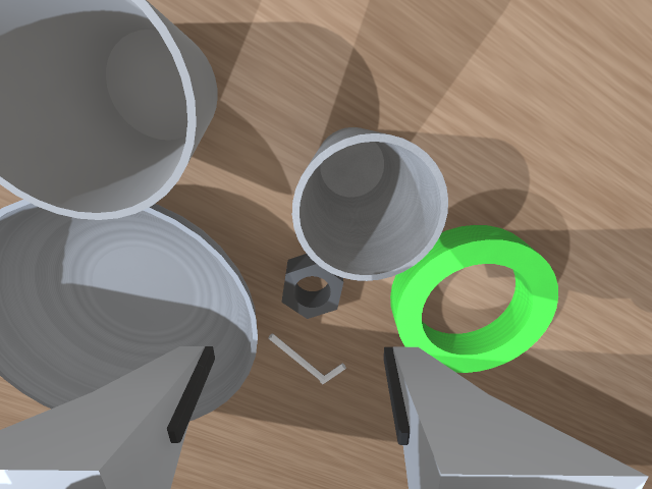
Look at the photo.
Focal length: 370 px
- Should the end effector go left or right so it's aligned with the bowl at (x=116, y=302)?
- left
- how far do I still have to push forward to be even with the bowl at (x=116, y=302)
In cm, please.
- about 14.2 centimetres
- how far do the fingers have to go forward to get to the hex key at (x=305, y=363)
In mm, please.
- about 149 millimetres
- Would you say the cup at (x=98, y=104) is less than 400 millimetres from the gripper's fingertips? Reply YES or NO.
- YES
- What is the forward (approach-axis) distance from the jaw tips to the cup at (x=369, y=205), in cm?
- about 13.3 centimetres
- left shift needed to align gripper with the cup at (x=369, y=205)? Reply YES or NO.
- NO
